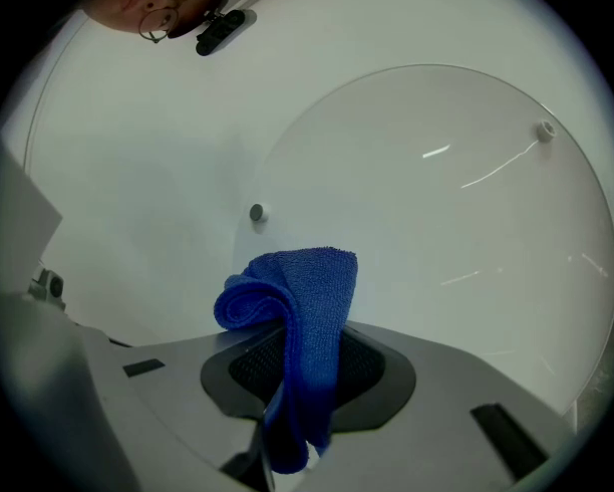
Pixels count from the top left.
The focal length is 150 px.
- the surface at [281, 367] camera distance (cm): 8.8
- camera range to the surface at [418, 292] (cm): 10.8
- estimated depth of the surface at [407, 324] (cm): 10.9
